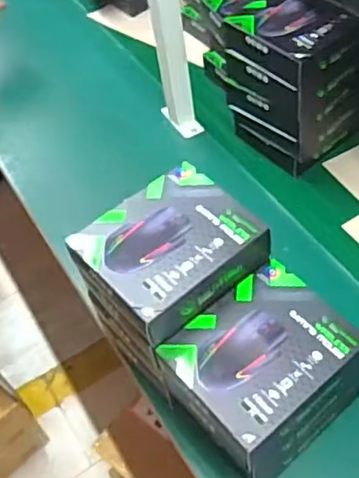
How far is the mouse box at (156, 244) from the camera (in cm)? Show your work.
Edge pixels: (99, 302), (233, 198)
True size ≈ 20.1 cm
Size in pixels = sqrt((233 - 99)^2 + (302 - 198)^2) = 170 px
Focal length ≈ 610 px
Depth = focal length * true size / size in pixels = 610 * 20.1 / 170 = 72.1 cm
